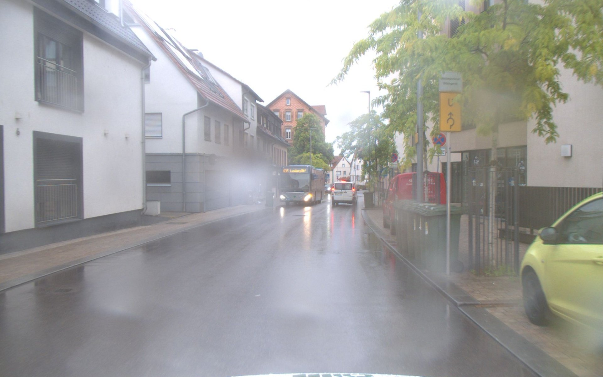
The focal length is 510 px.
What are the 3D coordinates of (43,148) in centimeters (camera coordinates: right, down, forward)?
(-664, -89, 1279)

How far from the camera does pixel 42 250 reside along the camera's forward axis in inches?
465

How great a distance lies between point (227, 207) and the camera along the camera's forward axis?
32913mm

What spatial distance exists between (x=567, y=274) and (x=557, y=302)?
0.43 meters

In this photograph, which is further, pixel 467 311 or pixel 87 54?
pixel 87 54

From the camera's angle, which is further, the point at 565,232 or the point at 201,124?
the point at 201,124

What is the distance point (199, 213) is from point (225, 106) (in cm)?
745

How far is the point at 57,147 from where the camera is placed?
1345cm

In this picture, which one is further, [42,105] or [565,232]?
[42,105]

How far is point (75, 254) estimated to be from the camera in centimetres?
1138

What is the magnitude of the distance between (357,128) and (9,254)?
1039 inches

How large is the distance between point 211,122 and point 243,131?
30.4ft

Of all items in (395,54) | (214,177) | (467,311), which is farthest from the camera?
(214,177)

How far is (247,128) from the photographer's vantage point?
38.3 metres

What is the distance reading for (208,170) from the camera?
2832 cm

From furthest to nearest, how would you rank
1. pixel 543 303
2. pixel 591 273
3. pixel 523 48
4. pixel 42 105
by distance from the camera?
pixel 42 105
pixel 523 48
pixel 543 303
pixel 591 273

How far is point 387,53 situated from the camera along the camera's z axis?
27.8 feet

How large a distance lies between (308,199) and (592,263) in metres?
34.7

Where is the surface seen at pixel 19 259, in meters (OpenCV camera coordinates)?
(-5.91, 1.46, 10.45)

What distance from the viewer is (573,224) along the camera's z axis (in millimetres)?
5129

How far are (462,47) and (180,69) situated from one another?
20.8 metres

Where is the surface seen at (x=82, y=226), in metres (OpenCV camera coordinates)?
(-6.34, 1.11, 14.34)

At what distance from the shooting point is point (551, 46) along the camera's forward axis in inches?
339
